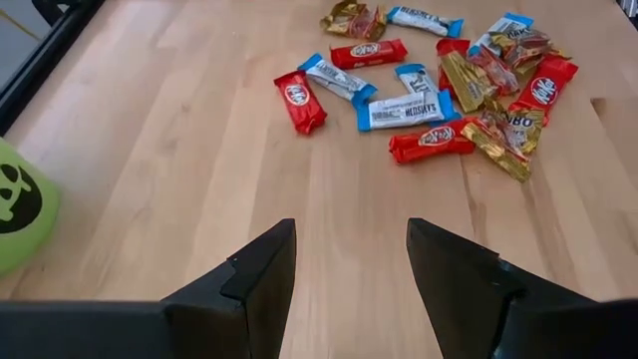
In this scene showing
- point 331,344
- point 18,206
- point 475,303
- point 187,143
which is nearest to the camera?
point 475,303

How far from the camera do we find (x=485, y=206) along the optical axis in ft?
0.896

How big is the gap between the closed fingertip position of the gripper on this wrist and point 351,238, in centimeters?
16.0

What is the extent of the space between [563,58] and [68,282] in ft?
1.695

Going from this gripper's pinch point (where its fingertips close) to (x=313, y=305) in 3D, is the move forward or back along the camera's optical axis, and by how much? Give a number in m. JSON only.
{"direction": "forward", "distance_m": 0.131}

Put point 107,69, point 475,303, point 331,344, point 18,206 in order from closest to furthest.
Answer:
1. point 475,303
2. point 331,344
3. point 18,206
4. point 107,69

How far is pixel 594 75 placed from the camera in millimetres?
345

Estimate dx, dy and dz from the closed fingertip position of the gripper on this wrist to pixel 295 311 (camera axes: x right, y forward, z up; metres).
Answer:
(-0.029, 0.130, -0.077)

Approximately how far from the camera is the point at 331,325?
0.233m

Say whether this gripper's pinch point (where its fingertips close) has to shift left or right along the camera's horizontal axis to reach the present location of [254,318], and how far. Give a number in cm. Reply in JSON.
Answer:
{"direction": "left", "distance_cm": 2.3}

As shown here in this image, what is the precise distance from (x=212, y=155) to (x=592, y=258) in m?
0.337

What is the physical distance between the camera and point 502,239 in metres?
0.257

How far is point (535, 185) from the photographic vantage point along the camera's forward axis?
28.0 cm

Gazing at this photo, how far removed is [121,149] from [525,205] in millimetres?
392

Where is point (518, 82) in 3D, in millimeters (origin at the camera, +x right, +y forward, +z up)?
(210, 341, 107)

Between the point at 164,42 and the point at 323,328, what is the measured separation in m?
0.410

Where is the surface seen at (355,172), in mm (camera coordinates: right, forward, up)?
(32, 301, 10)

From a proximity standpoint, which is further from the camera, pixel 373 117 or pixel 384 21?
pixel 384 21

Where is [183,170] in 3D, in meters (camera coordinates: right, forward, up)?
(-0.134, 0.315, 0.012)

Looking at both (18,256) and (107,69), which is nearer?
(18,256)

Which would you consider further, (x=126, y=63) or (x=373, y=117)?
(x=126, y=63)

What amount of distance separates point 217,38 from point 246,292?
17.25 inches

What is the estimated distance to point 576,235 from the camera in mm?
255

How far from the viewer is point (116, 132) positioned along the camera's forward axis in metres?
0.349

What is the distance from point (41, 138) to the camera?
0.352 meters

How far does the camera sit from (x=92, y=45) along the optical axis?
43.6cm
